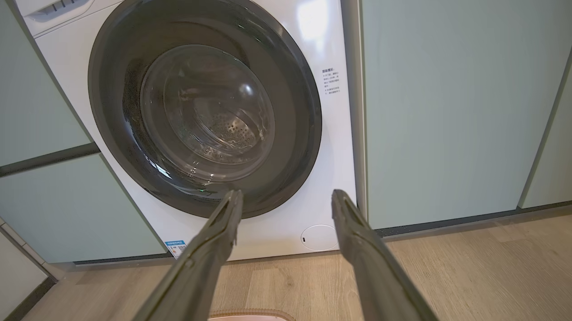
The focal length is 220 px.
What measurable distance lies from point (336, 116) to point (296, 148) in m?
0.109

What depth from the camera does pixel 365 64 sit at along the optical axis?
441 millimetres

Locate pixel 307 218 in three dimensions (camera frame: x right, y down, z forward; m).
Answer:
(0.057, 0.160, 0.611)

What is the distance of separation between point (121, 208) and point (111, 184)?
0.089m

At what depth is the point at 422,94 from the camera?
0.467m

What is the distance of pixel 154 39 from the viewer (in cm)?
40.4

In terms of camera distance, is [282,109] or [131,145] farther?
[131,145]

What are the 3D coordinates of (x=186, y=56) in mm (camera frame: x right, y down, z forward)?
(-200, -209, 437)

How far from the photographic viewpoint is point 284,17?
39.4 cm

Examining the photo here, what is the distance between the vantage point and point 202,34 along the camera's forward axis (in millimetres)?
402

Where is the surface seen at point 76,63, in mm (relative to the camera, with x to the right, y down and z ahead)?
(-440, -204, 437)

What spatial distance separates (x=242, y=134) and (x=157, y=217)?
0.373m

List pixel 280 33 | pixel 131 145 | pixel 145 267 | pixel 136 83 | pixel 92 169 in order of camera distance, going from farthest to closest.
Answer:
pixel 145 267, pixel 92 169, pixel 131 145, pixel 136 83, pixel 280 33

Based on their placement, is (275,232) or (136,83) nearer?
(136,83)

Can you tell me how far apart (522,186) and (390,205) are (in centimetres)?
36.5

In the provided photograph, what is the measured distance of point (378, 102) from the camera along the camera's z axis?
1.559ft

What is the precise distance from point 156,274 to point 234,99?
710mm

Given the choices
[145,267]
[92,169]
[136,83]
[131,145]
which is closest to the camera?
[136,83]

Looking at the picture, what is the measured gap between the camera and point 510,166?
54.7cm

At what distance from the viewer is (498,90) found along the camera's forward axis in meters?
0.462

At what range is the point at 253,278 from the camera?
0.674 metres

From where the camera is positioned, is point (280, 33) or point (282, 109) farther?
point (282, 109)

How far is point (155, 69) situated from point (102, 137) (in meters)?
0.206
